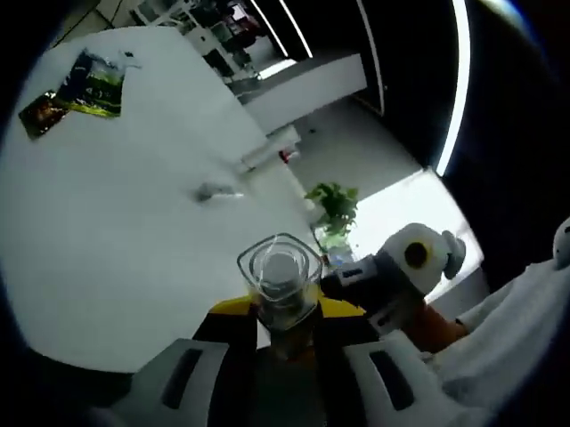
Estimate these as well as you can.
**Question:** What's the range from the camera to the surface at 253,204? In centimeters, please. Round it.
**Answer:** 49 centimeters

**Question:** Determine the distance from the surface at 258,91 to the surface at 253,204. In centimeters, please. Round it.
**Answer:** 277 centimeters

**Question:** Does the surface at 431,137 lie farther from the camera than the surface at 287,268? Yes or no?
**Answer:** yes

